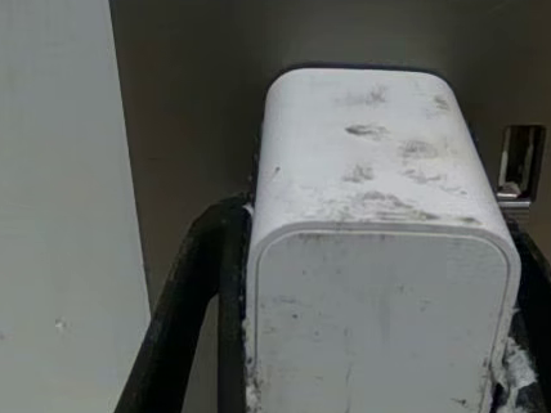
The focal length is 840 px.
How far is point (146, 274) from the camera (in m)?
0.136
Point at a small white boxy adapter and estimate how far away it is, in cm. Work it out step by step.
Location: (381, 251)
Edge pixels: (247, 339), (502, 347)
Apparent size = √((502 - 247)² + (347 - 339)²) = 255 px
True size ≈ 2.9 cm
Depth = focal length × true size / apparent size = 840 × 2.9 / 255 = 9.6 cm
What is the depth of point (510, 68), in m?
0.115
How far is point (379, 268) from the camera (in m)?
0.091
